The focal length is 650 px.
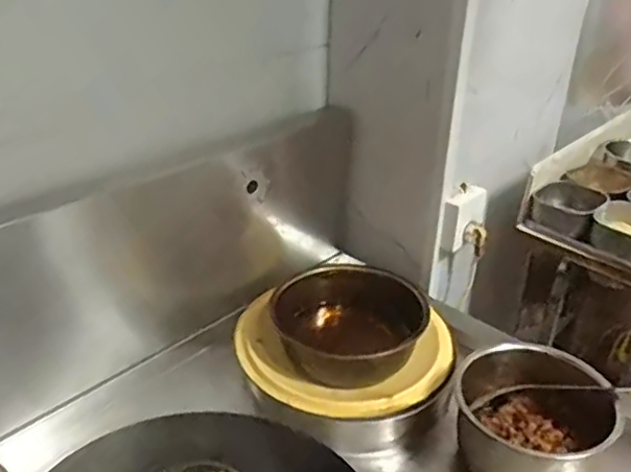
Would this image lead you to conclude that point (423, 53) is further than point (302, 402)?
Yes

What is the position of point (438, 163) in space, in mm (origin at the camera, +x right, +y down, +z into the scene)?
(197, -116, 1038)

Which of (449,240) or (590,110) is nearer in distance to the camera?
(449,240)

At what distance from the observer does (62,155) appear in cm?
108.9

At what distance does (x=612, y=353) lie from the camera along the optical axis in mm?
1177

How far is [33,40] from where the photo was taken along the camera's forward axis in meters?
1.031

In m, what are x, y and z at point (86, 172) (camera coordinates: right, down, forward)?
(-0.391, -0.108, 1.104)

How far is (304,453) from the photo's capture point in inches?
27.17

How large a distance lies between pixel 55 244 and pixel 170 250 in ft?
0.617

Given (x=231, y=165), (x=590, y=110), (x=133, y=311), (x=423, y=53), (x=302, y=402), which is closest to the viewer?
(x=302, y=402)

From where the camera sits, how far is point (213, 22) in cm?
105.6

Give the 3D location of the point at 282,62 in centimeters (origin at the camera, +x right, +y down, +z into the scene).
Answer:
(-5.5, -29.2, 108.8)

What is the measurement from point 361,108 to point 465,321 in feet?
1.274

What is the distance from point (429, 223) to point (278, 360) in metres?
0.359

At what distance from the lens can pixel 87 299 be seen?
109.9 cm

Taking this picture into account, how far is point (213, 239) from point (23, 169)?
1.106ft

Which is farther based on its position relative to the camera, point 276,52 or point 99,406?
point 276,52

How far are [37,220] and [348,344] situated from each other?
54.9 cm

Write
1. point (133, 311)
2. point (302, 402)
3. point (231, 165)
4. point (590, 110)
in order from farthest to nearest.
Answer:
1. point (590, 110)
2. point (231, 165)
3. point (133, 311)
4. point (302, 402)

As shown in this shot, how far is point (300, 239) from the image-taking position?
1235 millimetres

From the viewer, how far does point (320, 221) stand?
3.994ft

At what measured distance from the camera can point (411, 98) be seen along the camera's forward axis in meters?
1.006

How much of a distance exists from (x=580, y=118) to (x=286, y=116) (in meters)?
0.730
